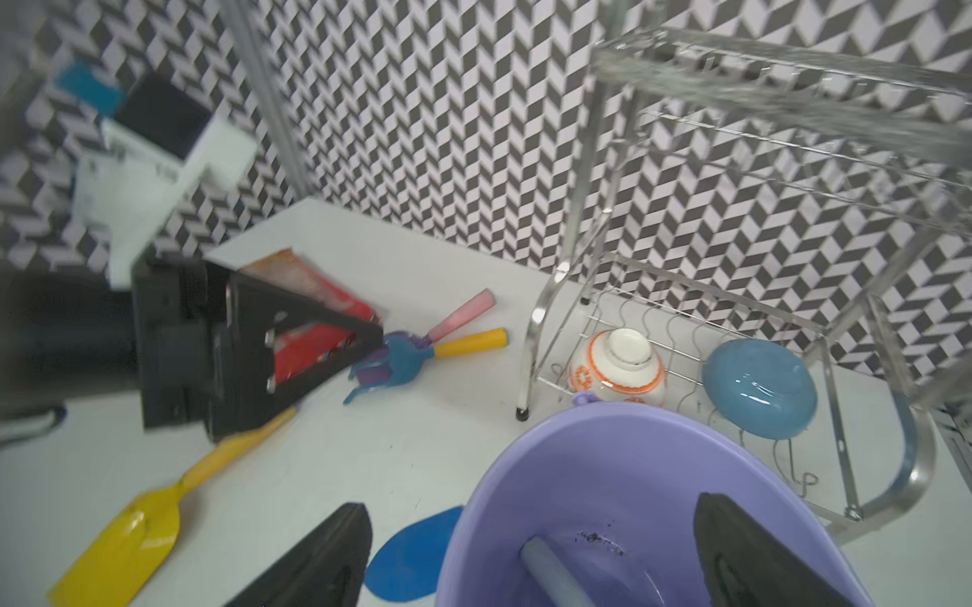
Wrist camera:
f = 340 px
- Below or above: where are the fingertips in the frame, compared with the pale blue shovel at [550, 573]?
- above
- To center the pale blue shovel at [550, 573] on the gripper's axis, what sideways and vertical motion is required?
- 2.8 centimeters to the right; 19.6 centimeters down
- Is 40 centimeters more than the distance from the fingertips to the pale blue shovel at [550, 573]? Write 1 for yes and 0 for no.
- 1
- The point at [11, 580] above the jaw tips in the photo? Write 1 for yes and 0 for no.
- 0
